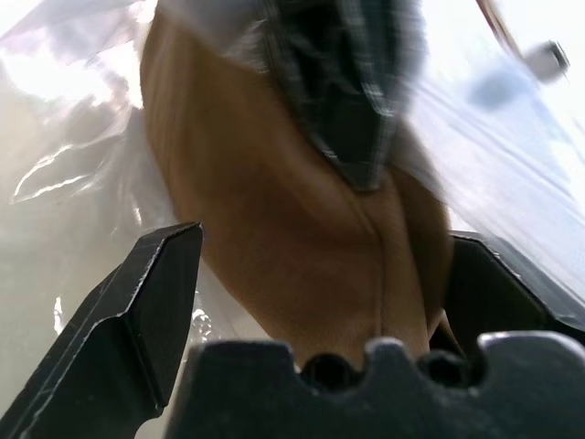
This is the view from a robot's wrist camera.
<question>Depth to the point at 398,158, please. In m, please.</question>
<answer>0.085 m</answer>
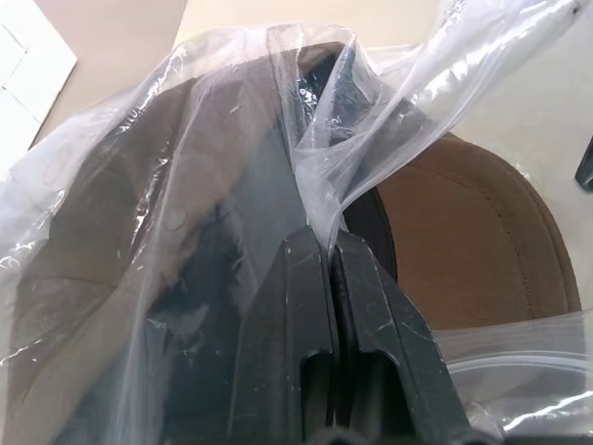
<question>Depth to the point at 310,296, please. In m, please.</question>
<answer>0.069 m</answer>
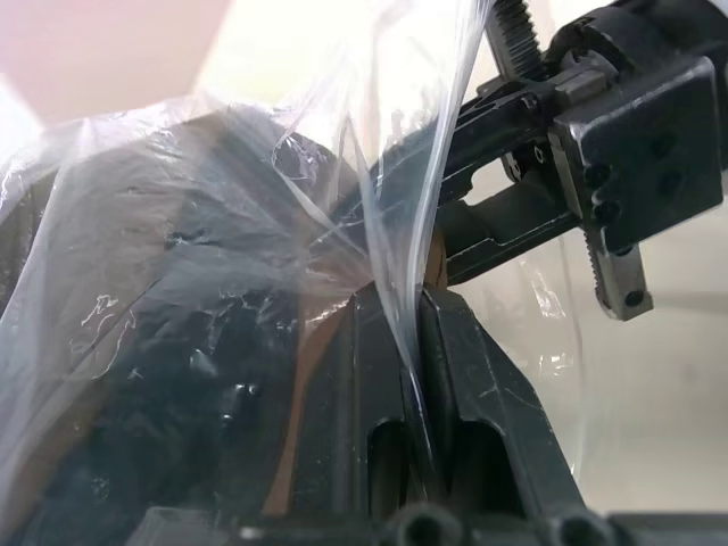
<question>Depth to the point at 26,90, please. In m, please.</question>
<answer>0.322 m</answer>
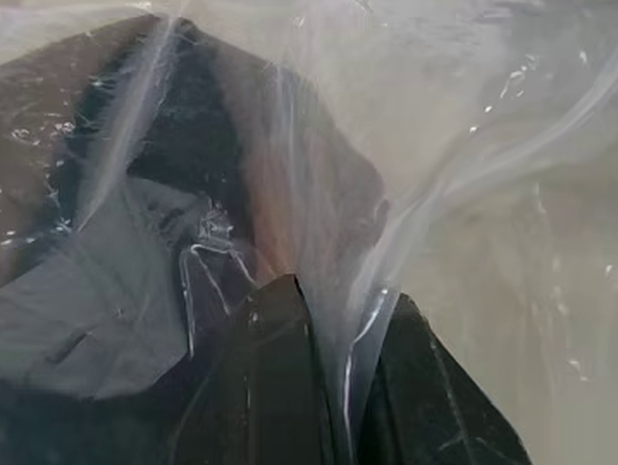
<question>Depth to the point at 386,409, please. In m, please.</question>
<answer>0.066 m</answer>
